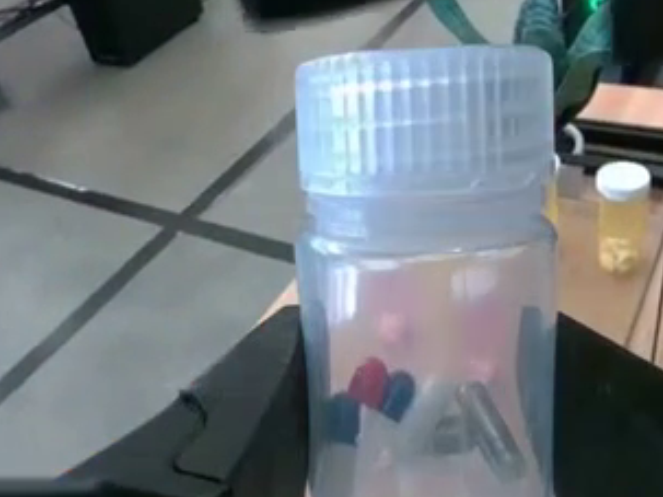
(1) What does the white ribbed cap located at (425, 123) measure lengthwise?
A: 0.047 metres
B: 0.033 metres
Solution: B: 0.033 metres
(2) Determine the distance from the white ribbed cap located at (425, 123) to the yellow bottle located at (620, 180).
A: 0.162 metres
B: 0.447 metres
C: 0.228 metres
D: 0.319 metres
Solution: D: 0.319 metres
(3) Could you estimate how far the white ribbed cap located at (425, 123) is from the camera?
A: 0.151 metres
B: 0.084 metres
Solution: B: 0.084 metres
